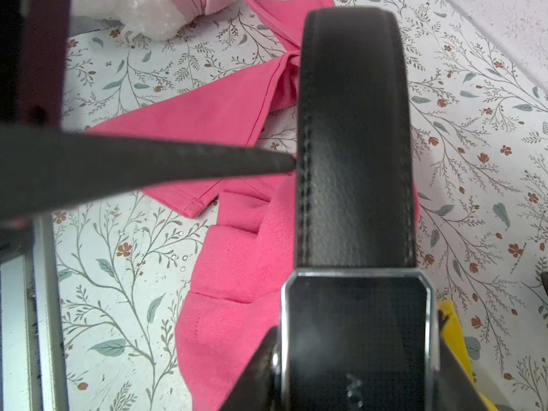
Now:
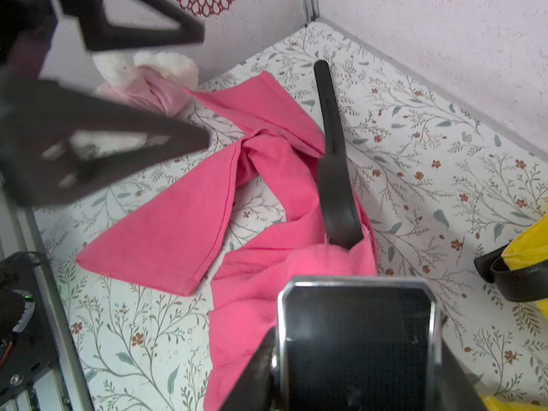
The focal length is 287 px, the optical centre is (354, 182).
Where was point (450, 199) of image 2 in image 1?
[516, 195]
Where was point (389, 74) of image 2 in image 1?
[468, 34]
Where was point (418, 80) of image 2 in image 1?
[500, 50]
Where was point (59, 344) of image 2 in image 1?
[36, 228]
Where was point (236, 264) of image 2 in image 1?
[250, 197]
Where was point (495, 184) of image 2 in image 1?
out of view
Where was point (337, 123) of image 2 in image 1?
[400, 70]
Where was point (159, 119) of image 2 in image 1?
moved
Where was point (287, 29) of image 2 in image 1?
out of view
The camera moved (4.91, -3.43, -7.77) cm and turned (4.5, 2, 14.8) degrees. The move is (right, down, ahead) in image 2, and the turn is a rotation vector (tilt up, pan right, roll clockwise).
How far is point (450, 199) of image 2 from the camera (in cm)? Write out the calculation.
Same point in image 1: (516, 195)
Lens distortion: small
Corrected for the turn = (516, 195) rotated by (-4.5, -2, -14.8) degrees = (504, 177)
Disparity in x = 504 - 450 = 54 px
Pixels from centre = 504 - 354 = 150 px
Depth = (focal length * move right - pixels from centre * move ahead) / disparity = (287 * 4.91 - 150 * (-7.77)) / 54 = (1409.17 - (-1165.5)) / 54 = 2574.67 / 54 = 47.7 cm
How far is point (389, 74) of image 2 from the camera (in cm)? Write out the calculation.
Same point in image 1: (468, 34)
Lens distortion: small, but non-square pixels can throw off triangulation
Depth by eye ≈ 65.1 cm
